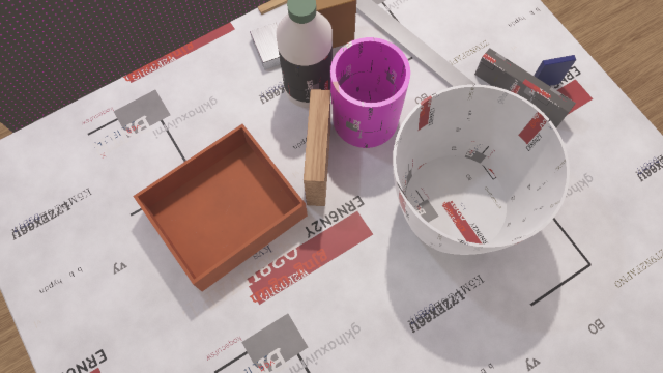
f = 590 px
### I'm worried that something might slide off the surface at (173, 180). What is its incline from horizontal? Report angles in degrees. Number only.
90

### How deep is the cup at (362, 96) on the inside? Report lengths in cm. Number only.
11

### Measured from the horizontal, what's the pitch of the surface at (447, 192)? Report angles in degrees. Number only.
0

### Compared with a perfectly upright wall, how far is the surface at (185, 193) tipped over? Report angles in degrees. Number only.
90

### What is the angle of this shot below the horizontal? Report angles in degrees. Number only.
70

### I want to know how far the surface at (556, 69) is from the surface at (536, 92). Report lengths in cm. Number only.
4

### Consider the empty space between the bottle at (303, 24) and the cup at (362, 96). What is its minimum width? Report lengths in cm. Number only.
1

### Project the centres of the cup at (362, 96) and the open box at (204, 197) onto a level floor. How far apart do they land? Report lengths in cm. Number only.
21

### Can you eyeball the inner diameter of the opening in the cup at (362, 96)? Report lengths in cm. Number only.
8

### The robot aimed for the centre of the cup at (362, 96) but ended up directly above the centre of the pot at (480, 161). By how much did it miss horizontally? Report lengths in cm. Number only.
16

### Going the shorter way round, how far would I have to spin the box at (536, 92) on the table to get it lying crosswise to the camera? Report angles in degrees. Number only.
39

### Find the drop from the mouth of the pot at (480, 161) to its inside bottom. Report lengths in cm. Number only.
13

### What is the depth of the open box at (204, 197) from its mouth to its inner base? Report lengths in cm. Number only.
4

